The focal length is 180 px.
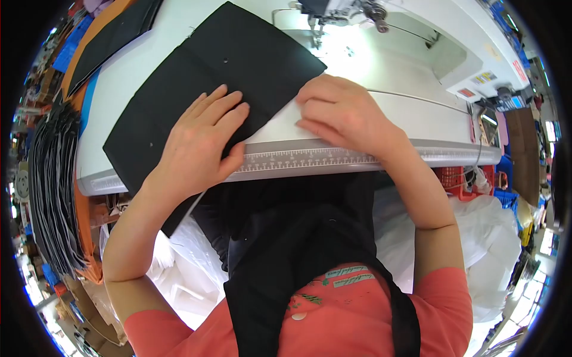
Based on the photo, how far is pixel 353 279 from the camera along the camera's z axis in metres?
0.216

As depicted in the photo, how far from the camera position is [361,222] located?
0.415 m

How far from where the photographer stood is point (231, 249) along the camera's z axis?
1.387 feet

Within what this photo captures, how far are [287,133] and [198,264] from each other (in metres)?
0.472

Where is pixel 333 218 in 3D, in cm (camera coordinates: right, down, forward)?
(9.8, 7.3, 37.9)

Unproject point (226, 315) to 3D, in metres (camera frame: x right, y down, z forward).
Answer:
(-0.075, 0.163, 0.177)

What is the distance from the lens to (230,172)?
0.205 meters

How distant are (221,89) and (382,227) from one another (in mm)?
595

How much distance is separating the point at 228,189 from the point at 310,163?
0.298 m

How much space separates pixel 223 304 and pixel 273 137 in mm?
235

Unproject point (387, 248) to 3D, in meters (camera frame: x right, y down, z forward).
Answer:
(0.299, 0.189, 0.462)

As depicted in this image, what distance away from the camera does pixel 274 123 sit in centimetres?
22.5

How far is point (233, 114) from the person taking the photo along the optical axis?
18.7cm

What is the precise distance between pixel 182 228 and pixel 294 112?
0.471 metres

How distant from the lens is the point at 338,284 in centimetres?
21.8

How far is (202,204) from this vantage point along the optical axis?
516 millimetres

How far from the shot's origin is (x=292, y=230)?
1.047 feet
